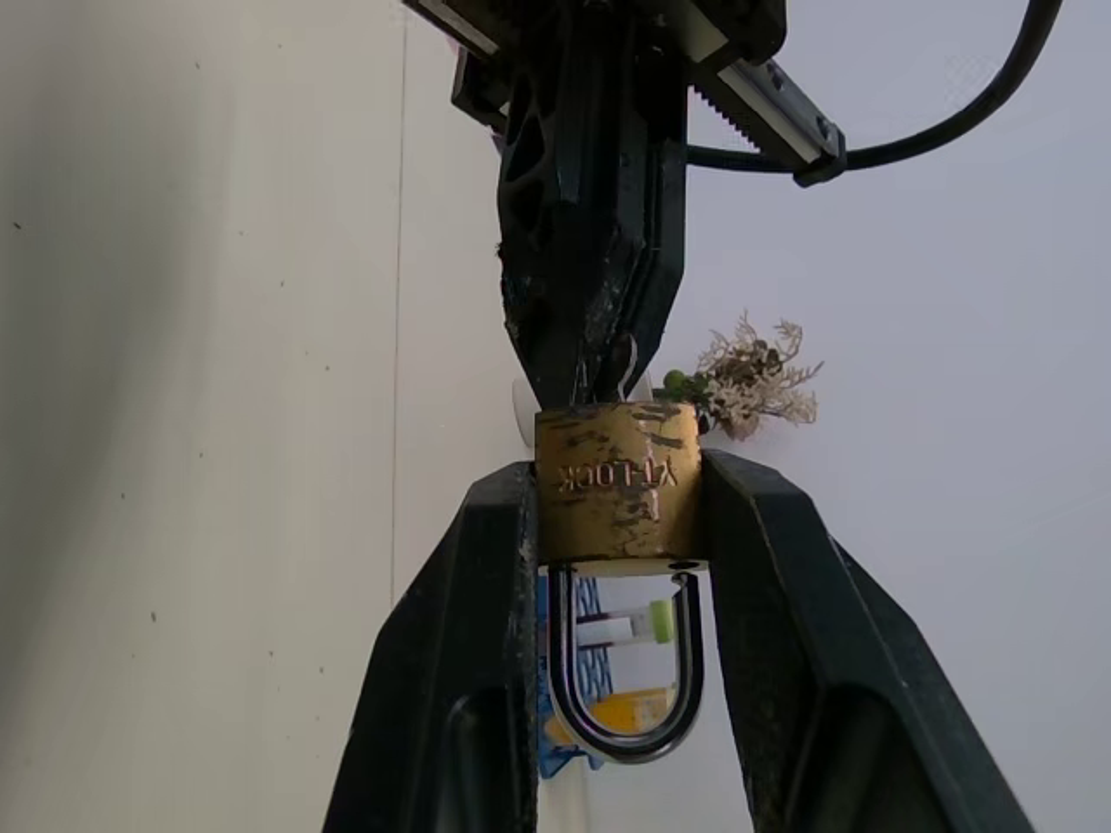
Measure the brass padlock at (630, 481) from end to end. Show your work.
Physical span ≈ 2.2 cm
Opposite edges: (539, 485), (700, 479)
Span in the image = √((700 − 539)² + (485 − 479)²) = 161 px
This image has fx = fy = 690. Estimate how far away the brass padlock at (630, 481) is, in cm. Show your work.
Distance from the camera = focal length × physical span ÷ span in the image = 690 × 2.2 ÷ 161 = 9.4 cm
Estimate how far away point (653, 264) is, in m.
0.118
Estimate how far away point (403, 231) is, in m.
0.459
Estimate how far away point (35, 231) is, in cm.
19.3
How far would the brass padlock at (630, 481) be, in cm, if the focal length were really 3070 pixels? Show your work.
Distance from the camera = focal length × physical span ÷ span in the image = 3070 × 2.2 ÷ 161 = 42.0 cm
